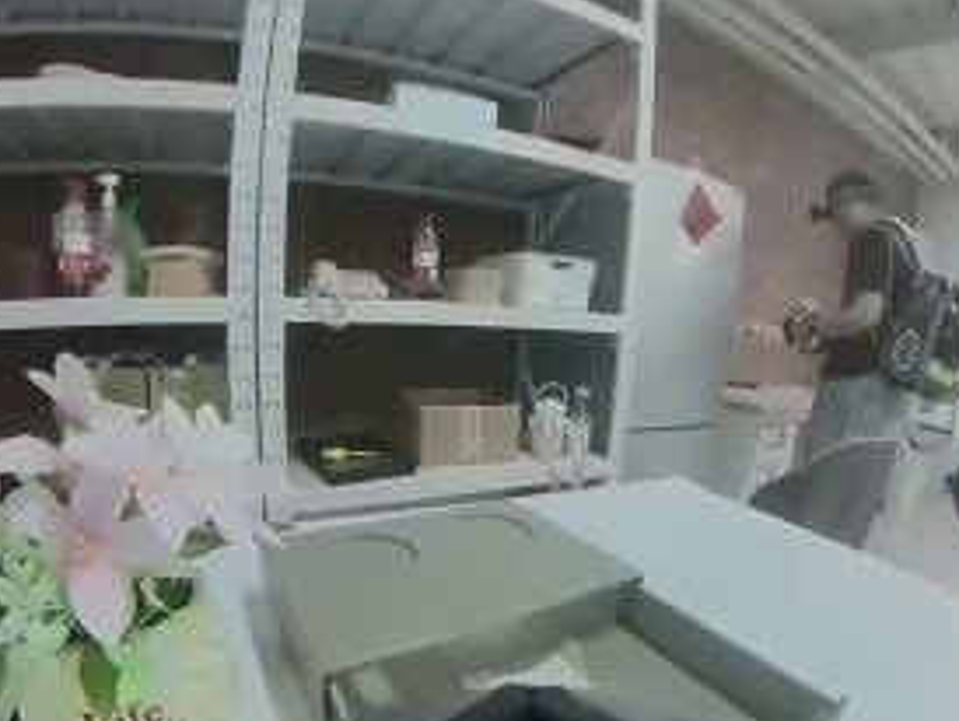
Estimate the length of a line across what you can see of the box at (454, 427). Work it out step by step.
True size ≈ 30.7 cm
Edges: (400, 427), (516, 427)
Apparent size = 516 - 400 = 116 px
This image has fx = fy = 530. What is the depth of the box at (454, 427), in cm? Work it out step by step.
Distance = focal length · true size / apparent size = 530 · 30.7 / 116 = 140.3 cm
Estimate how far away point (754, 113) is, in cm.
243.9
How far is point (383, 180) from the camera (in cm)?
158.5
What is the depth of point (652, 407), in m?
1.666
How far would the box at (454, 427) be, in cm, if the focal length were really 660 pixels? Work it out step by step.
Distance = focal length · true size / apparent size = 660 · 30.7 / 116 = 174.7 cm
